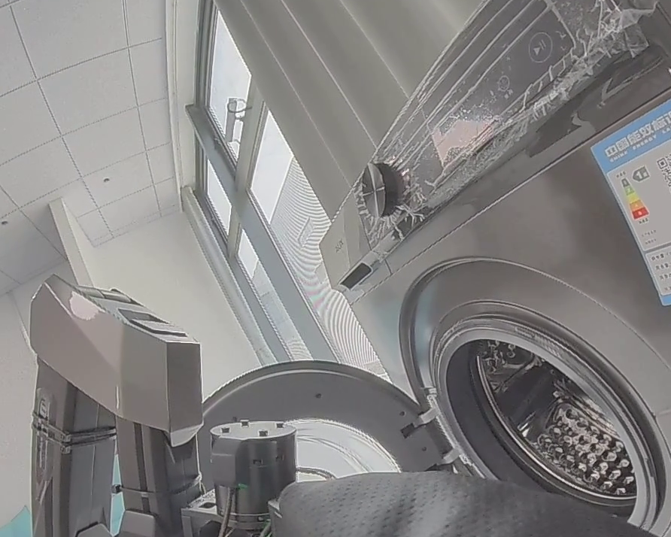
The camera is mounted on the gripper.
depth reading for pixel column 507, row 410: 0.56 m
farther item, pixel column 540, row 298 vs pixel column 230, row 73: pixel column 230, row 73
extra depth of pixel column 243, row 214 over pixel column 239, row 31: 1.58 m
more remote of pixel column 356, row 88 and pixel column 248, row 116: pixel column 248, row 116
